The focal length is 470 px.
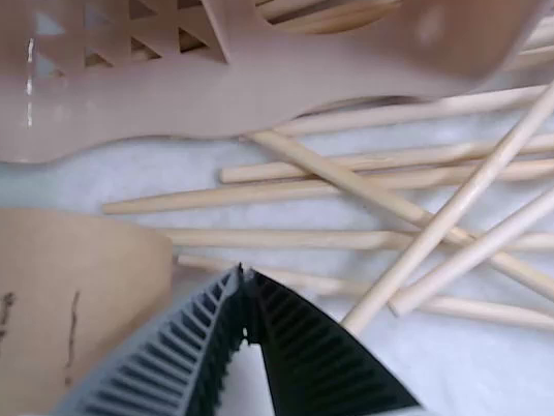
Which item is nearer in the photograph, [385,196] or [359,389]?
[359,389]

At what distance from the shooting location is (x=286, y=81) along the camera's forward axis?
0.473 ft

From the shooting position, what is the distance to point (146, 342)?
0.307 feet

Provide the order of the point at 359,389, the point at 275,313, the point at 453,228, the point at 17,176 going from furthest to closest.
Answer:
the point at 17,176 → the point at 453,228 → the point at 275,313 → the point at 359,389

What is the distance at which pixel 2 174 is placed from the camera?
15.8cm

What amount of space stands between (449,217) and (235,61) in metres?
0.080

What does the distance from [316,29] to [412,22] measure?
29mm

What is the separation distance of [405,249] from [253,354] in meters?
0.053

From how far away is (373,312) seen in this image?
0.124 m

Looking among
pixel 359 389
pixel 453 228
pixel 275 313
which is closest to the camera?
pixel 359 389

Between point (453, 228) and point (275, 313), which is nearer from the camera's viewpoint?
point (275, 313)

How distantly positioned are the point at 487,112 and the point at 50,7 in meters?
0.137

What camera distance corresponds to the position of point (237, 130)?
0.145 m

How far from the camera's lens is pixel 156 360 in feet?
0.297

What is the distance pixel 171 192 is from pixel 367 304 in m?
0.070

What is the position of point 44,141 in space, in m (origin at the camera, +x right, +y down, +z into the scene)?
(-0.077, -0.022, 0.154)

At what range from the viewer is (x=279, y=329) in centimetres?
10.4

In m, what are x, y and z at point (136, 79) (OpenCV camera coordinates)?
(-0.046, -0.042, 0.152)

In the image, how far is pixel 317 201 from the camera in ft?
0.463

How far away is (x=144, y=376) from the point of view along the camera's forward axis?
8.7 cm

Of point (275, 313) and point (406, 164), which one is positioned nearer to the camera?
point (275, 313)

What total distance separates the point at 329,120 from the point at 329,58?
20mm

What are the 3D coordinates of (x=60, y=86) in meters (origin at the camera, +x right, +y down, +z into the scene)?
(-0.072, -0.040, 0.154)
